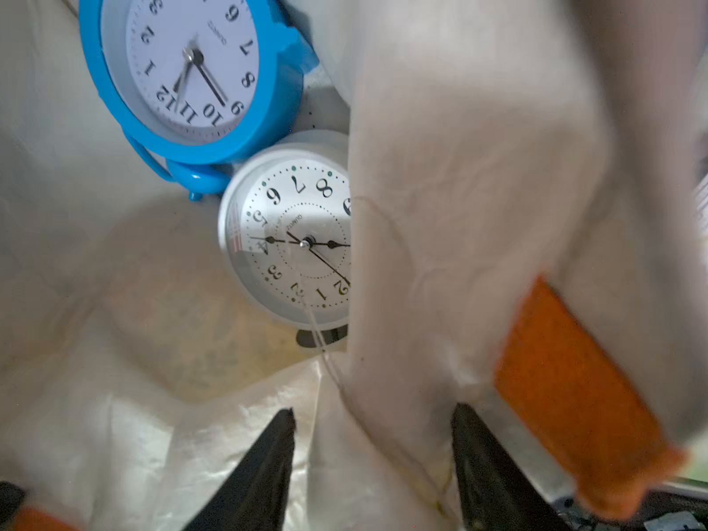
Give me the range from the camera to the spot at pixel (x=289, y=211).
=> 6.6 inches
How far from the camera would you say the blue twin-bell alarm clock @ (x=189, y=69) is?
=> 6.4 inches
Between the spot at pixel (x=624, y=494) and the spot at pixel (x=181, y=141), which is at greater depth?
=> the spot at pixel (x=181, y=141)
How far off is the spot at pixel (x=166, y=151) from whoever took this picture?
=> 6.7 inches
